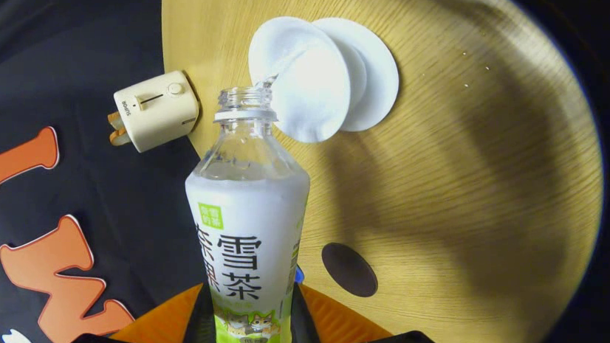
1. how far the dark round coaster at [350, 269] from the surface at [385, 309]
0.09m.
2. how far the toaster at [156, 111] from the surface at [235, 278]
0.46m.
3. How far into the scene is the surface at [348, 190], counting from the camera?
0.24m.
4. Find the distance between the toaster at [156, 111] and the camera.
0.40m.
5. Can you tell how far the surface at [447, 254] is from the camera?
0.17m.
